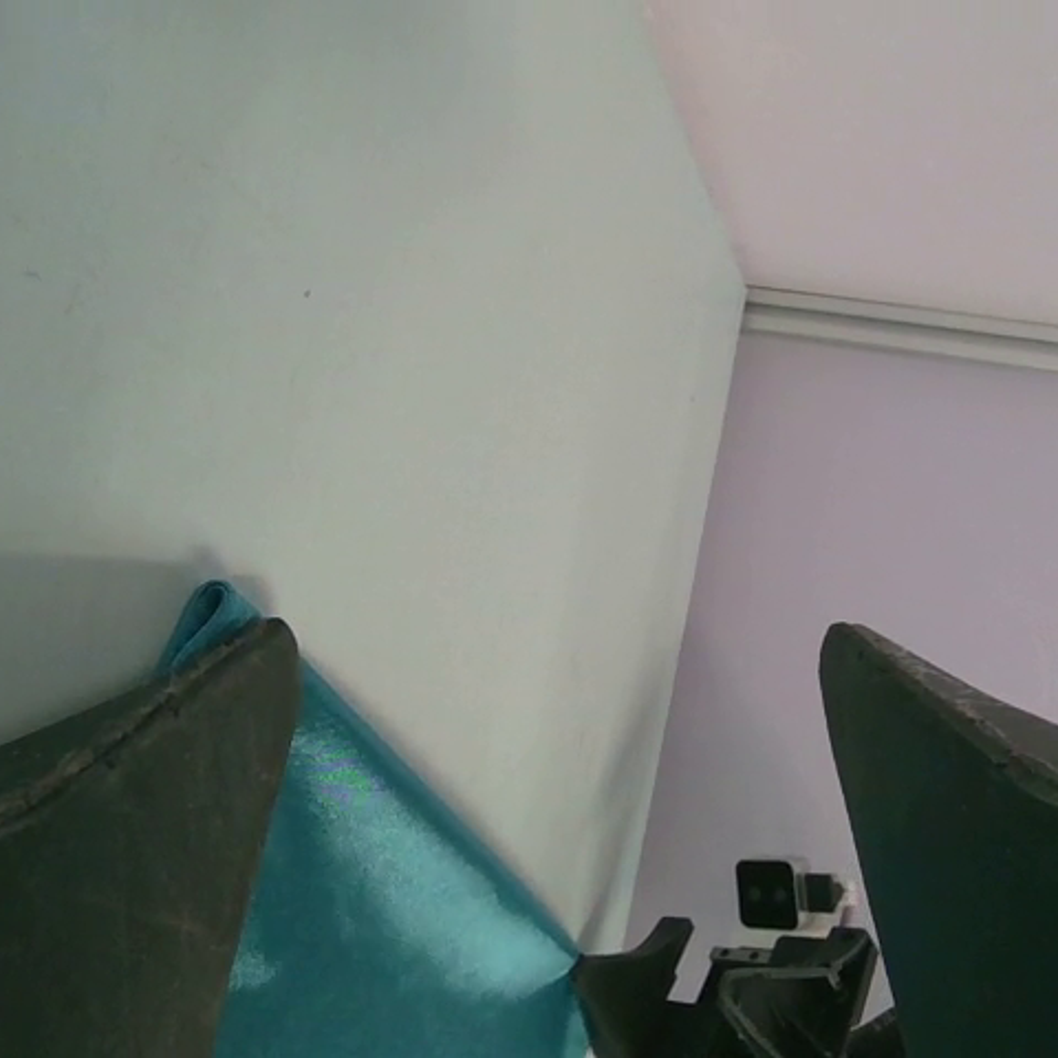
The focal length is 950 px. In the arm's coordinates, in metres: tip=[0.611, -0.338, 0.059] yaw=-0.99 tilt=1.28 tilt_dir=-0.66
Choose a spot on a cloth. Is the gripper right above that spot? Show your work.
Cloth: pixel (404, 959)
Going straight down, the gripper lands at: (324, 601)
Offset right in the picture ~ 0.011 m
Offset up in the picture ~ -0.118 m
Picture right, in the arm's axes = (cos(yaw), sin(yaw)) = (cos(-0.99), sin(-0.99)) = (0.549, -0.836)
Picture up, in the arm's axes = (-sin(yaw), cos(yaw)) = (0.836, 0.549)
Move = offset right * picture right + offset up * picture up = 0.011 * (0.549, -0.836) + (-0.118) * (0.836, 0.549) = (-0.093, -0.074) m
Target = tip + move = (0.611, -0.338) + (-0.093, -0.074) = (0.518, -0.412) m
Distance to move = sqrt((-0.093)**2 + (-0.074)**2) = 0.119 m
Lined up (within 0.02 m)? 0.119 >= 0.02, so no
